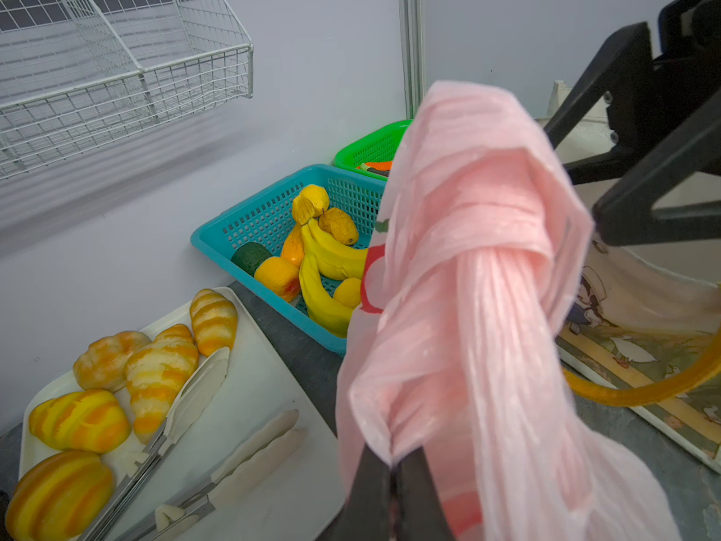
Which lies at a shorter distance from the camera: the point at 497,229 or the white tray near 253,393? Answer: the point at 497,229
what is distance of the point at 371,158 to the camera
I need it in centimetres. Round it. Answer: approx. 68 cm
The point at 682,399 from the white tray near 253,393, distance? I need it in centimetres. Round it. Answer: approx. 47 cm
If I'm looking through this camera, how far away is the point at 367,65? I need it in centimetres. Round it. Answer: approx. 63 cm
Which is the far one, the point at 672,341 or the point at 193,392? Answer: the point at 193,392
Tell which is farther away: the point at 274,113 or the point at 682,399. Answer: the point at 274,113
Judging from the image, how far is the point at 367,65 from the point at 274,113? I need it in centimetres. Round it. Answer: approx. 23 cm
